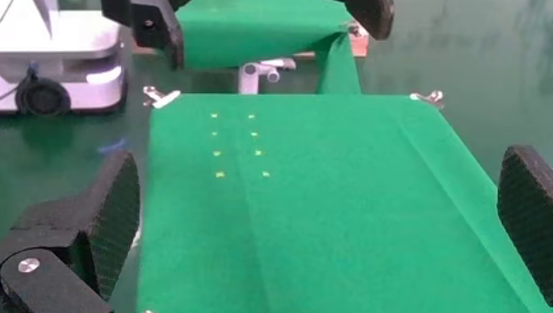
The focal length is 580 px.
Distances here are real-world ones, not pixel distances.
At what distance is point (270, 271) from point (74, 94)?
1.54 metres

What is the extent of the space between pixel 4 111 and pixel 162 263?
1617 mm

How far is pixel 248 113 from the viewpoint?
3.589ft

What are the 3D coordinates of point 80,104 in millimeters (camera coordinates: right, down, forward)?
(-710, -190, 2090)

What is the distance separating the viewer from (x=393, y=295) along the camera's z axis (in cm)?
73.2

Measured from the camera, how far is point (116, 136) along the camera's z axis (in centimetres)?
197.9

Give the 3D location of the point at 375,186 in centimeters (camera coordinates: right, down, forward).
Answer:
(15.8, 4.6, 91.4)

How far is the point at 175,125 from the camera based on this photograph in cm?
105.6

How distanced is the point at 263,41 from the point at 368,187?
0.86m

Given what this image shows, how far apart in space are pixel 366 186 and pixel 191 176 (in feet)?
0.92

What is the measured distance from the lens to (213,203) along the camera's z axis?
87.5 cm

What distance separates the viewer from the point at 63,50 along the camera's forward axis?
6.602 ft

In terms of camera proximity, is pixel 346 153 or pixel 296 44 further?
pixel 296 44

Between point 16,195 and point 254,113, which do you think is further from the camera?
point 16,195

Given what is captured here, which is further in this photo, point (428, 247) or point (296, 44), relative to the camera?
point (296, 44)

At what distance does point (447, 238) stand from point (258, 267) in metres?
0.27

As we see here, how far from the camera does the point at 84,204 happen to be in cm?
12.0

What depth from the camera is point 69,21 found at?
2208 millimetres

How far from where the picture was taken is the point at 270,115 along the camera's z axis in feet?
3.59

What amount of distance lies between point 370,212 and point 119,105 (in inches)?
59.00

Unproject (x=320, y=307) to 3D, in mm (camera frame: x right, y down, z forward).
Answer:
(55, 185, 714)
